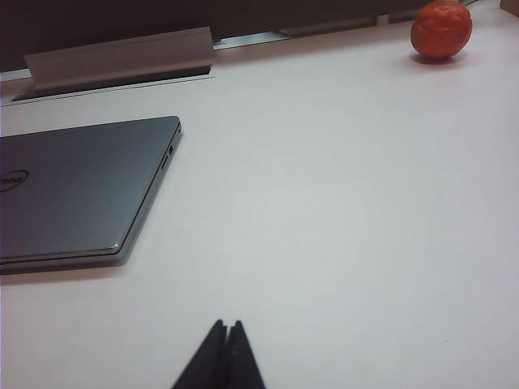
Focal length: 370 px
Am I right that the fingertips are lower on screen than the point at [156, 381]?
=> No.
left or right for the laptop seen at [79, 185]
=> Left.
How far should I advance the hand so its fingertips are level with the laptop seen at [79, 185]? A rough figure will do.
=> ~24 centimeters.
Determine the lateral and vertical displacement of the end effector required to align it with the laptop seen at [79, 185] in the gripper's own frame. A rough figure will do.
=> Left: 17 centimeters, then down: 10 centimeters.
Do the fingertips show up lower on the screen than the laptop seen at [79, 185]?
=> Yes.
